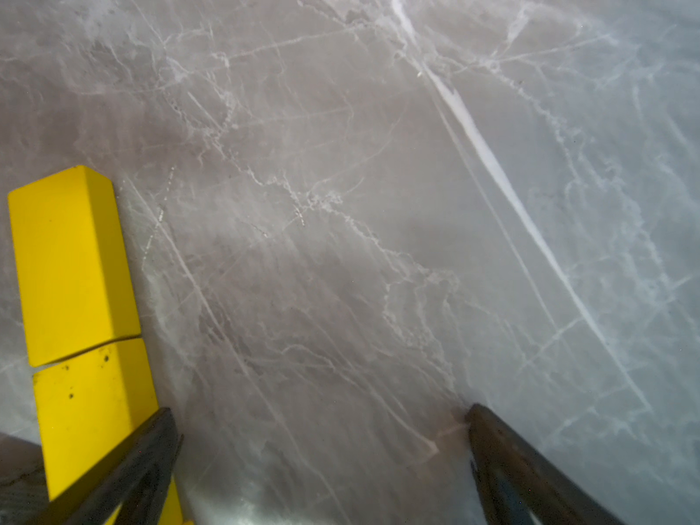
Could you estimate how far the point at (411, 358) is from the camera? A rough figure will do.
The point at (411, 358) sits about 11cm away.
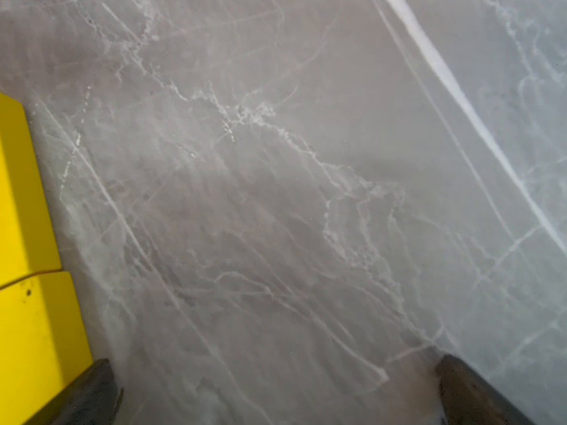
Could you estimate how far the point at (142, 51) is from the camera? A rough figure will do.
The point at (142, 51) sits about 12cm away.
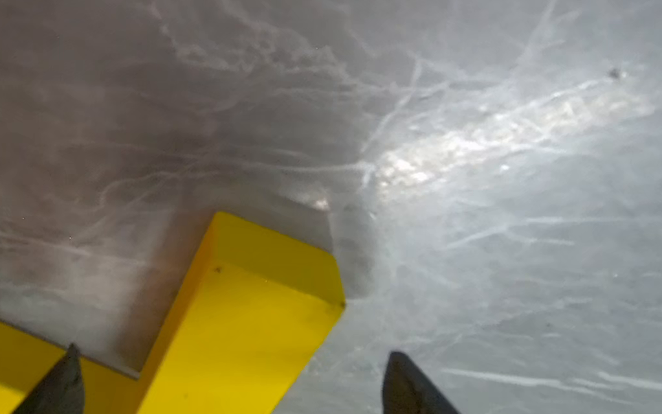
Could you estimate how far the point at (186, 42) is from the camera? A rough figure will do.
The point at (186, 42) sits about 7cm away.
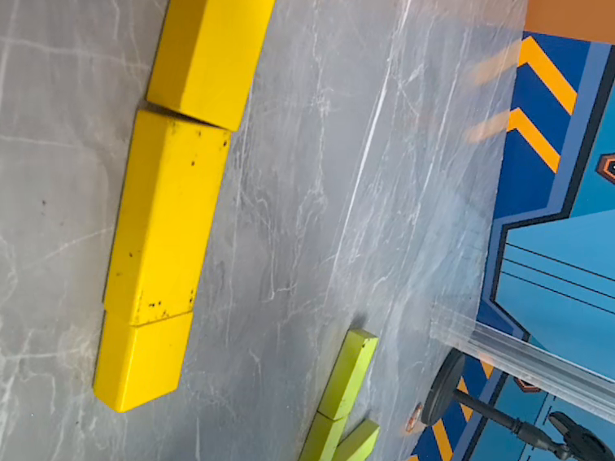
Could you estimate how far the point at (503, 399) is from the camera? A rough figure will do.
The point at (503, 399) sits about 94cm away.
